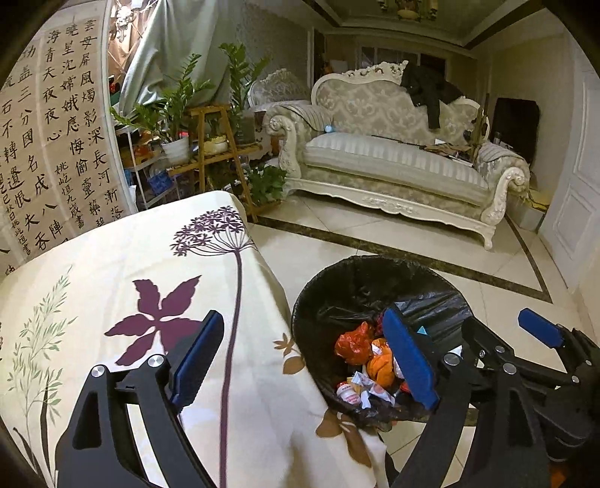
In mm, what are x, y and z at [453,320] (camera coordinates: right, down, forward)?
(230, 103, 284)

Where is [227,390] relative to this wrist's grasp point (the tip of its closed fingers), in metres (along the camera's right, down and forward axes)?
(-0.057, 0.069, 0.013)

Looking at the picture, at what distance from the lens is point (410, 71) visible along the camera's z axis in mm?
1335

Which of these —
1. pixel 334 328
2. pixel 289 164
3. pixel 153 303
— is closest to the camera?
pixel 153 303

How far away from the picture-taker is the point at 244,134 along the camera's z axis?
1.163 m

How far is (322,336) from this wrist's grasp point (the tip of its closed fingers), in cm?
21.3

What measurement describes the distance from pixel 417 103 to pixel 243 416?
2.098m

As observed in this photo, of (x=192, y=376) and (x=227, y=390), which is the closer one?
(x=192, y=376)

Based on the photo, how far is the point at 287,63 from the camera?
2.939 metres

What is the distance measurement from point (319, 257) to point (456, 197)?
94.8 centimetres

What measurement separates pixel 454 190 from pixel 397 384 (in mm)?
1307

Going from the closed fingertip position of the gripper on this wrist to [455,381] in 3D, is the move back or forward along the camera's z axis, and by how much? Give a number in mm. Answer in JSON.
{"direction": "back", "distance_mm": 73}

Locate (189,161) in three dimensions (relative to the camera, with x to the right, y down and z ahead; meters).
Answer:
(-0.594, -0.478, 1.038)

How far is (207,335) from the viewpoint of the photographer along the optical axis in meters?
0.092

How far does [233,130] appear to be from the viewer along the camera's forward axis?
1.095 m

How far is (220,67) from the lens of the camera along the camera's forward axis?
43.78 inches

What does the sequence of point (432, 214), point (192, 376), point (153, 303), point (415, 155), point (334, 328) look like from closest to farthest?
point (192, 376), point (153, 303), point (334, 328), point (415, 155), point (432, 214)

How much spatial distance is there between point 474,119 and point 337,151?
4.329 ft

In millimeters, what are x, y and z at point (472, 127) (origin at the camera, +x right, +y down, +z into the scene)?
(1416, -1037, 1308)

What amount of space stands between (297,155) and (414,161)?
2.537 ft

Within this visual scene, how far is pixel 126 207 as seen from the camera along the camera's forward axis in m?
0.844

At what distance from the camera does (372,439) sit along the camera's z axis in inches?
6.70

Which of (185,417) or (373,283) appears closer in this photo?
(185,417)

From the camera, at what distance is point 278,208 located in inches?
63.41

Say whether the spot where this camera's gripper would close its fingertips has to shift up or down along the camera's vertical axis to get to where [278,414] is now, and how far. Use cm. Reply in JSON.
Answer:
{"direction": "down", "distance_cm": 7.9}

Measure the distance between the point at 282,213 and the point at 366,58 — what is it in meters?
4.897

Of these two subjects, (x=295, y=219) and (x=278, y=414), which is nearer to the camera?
(x=278, y=414)
